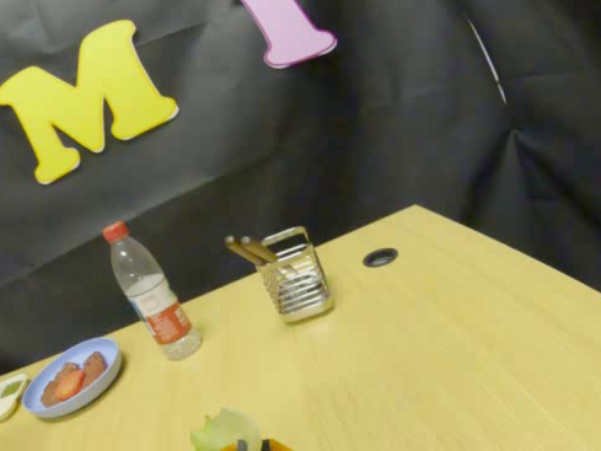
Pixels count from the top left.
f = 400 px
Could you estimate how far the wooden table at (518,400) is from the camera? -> Around 0.26 m.
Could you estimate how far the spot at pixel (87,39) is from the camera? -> Around 0.70 m.
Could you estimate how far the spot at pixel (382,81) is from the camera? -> Around 0.84 m.
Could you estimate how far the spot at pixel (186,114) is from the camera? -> Around 0.79 m.
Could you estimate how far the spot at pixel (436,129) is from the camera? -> Around 0.87 m.
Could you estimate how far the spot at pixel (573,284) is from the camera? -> Around 0.37 m.
